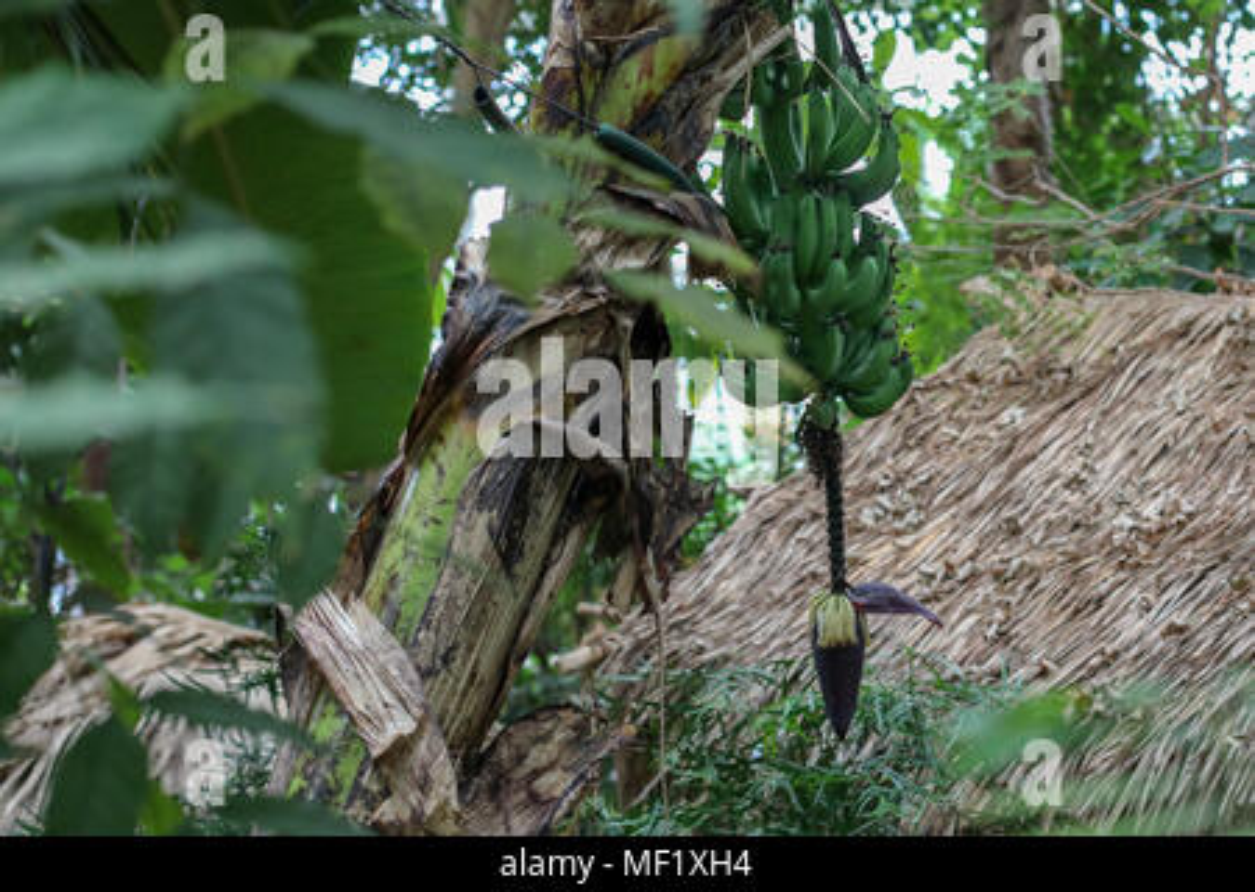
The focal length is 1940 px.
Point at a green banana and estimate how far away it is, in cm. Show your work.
Position in the image: (743, 193)
Opposite edges: (732, 135), (754, 243)
Apparent span = sqrt((754 - 732)^2 + (243 - 135)^2) = 110 px
Real span ≈ 14.0 cm
Depth = focal length * real span / apparent span = 1940 * 14.0 / 110 = 246.9 cm
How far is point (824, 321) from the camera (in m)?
2.44
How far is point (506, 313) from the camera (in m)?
2.21
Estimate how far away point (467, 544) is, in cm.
220.2
